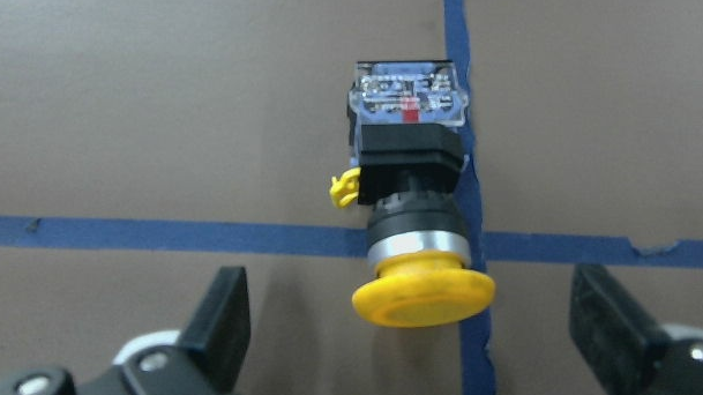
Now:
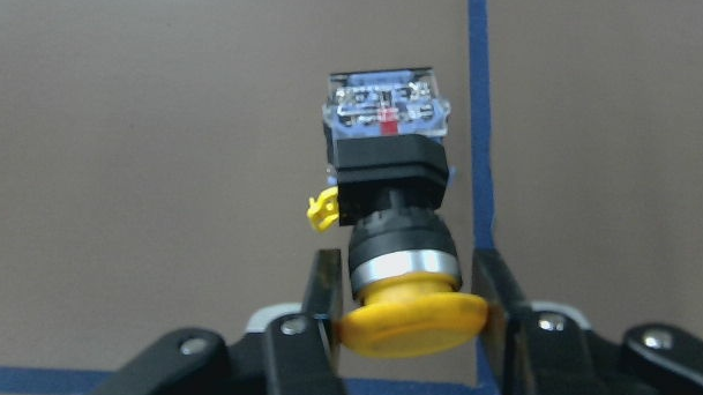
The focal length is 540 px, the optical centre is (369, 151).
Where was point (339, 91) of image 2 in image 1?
moved
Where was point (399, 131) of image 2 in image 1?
moved
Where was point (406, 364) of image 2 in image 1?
hidden
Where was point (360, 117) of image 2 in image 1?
moved
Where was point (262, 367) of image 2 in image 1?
on the gripper
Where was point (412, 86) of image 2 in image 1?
moved
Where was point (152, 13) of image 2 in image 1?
out of view
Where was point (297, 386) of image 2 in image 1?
on the gripper
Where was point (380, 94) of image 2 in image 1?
moved
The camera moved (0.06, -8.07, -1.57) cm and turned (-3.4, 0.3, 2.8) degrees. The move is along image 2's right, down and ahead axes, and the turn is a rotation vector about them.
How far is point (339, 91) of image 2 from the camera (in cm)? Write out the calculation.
Match in image 1: it moved, so can't triangulate
Depth by eye ≈ 16.4 cm
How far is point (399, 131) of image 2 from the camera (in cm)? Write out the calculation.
Match in image 1: it moved, so can't triangulate
Depth by eye ≈ 15.7 cm
